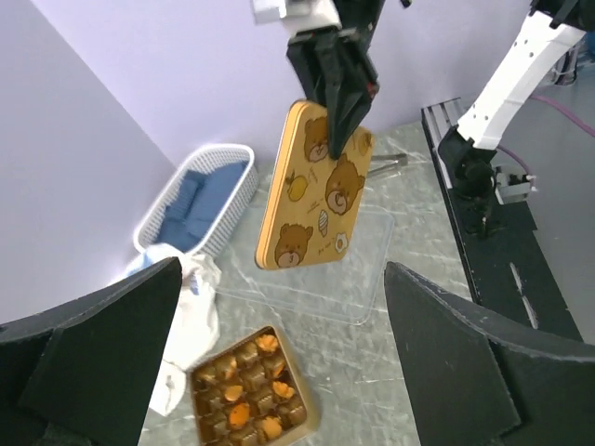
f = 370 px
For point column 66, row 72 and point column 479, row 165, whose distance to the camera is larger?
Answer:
point column 66, row 72
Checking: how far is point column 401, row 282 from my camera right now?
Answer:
about 125 millimeters
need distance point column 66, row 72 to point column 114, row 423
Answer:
about 913 millimeters
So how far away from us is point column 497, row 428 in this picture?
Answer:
about 69 millimeters
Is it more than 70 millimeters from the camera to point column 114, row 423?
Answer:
yes
